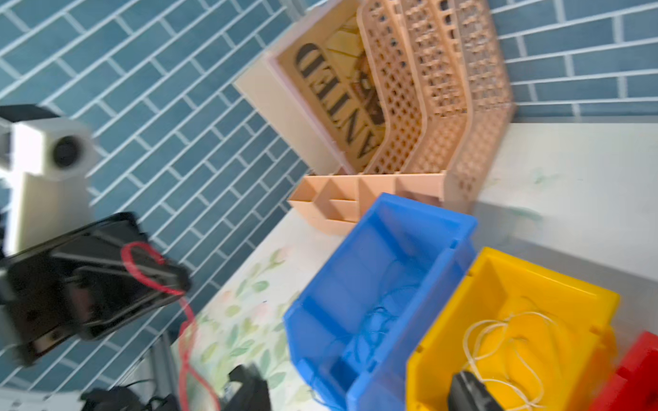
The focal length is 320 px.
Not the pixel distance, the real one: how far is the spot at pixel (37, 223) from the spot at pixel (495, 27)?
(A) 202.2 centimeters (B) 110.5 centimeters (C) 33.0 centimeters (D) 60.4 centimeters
D

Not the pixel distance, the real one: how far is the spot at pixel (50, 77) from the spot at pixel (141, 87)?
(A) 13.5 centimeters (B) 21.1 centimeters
A

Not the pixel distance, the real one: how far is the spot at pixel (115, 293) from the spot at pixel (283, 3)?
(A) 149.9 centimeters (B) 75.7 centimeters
B

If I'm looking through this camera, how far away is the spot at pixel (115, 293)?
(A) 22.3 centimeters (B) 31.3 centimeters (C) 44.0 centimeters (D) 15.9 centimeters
A

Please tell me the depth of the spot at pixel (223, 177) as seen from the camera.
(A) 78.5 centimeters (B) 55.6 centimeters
A

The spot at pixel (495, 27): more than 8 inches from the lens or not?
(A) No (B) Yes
B

